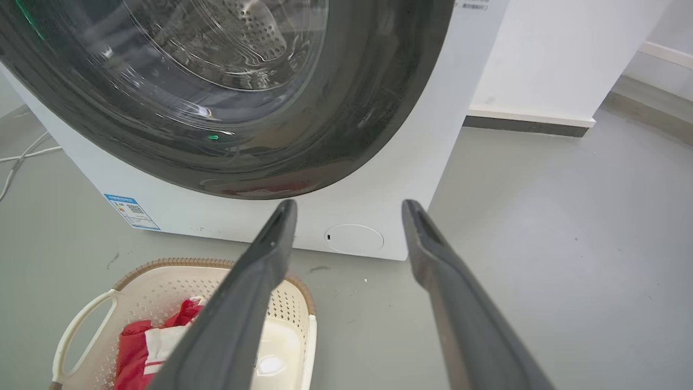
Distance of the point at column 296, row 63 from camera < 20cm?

No

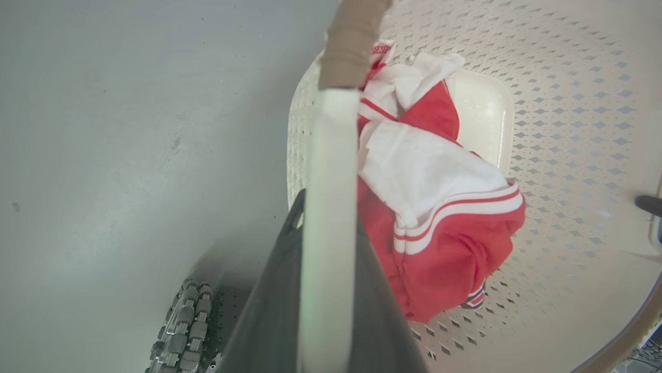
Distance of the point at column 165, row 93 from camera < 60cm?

Yes

